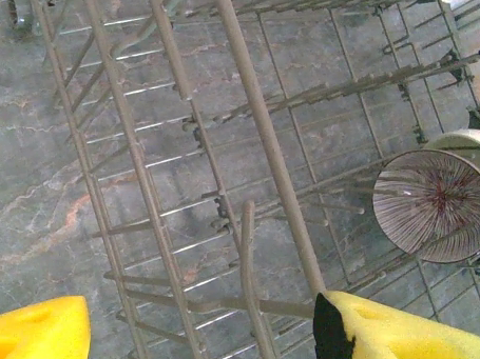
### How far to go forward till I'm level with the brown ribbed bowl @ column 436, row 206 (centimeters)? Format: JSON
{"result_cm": 29.4}

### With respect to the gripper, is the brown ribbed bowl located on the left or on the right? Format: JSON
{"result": "right"}

